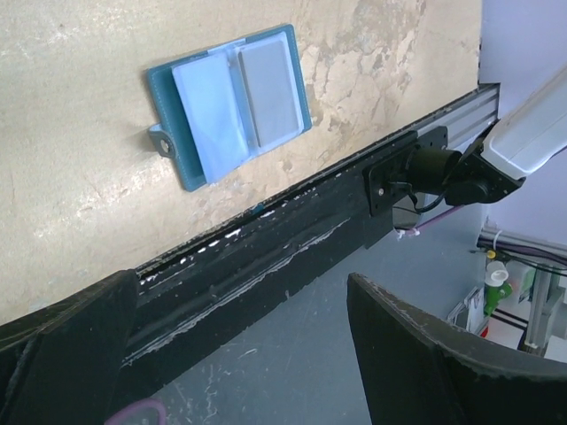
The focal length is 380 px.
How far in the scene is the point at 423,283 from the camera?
67.7cm

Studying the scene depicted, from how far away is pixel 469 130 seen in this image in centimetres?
67.3

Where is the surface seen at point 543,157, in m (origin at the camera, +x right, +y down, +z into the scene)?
(0.249, -0.053, 0.378)

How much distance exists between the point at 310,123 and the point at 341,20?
0.117m

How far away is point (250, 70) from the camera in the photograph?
0.335m

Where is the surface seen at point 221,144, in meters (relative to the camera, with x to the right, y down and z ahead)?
(-0.053, -0.058, 0.324)

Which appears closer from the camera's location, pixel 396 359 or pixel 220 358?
pixel 396 359

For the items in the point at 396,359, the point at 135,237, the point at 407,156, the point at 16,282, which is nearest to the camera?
the point at 396,359

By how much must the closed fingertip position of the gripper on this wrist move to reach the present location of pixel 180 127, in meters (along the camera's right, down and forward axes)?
(-0.067, -0.094, 0.156)

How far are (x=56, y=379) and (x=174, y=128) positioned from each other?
243 millimetres

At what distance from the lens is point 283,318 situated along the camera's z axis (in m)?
0.444

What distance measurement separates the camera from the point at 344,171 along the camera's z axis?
0.468 metres

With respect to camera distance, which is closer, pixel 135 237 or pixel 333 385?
pixel 135 237

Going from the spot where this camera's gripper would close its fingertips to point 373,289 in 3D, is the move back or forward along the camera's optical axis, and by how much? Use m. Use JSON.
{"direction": "back", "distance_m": 0.027}

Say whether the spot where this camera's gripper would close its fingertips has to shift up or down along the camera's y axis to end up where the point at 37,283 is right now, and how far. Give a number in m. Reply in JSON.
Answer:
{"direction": "down", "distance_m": 0.026}

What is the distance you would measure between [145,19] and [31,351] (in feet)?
0.879

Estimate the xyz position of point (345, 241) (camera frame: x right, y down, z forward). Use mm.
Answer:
(79, 37, 494)

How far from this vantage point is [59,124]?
25.1cm

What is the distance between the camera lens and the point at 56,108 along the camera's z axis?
0.811 feet

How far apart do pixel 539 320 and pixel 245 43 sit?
1329mm

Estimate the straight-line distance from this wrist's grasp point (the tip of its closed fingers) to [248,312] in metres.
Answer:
0.269

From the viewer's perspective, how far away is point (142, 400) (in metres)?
0.337

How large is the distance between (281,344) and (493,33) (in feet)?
2.047

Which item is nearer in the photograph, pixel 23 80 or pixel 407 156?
pixel 23 80

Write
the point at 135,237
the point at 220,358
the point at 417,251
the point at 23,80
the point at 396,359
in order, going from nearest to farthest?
the point at 396,359 → the point at 23,80 → the point at 135,237 → the point at 220,358 → the point at 417,251

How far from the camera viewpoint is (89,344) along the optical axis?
0.101m

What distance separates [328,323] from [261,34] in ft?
1.176
